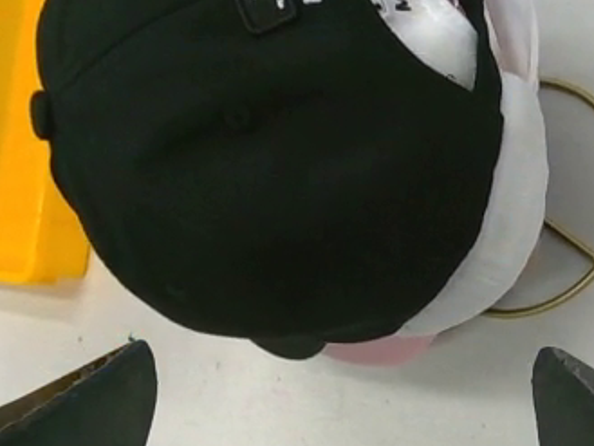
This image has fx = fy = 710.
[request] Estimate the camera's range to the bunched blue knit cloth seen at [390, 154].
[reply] no bunched blue knit cloth in view
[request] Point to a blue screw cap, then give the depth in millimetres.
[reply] no blue screw cap in view
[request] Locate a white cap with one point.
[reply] [519, 147]
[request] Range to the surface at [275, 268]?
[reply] 229 millimetres
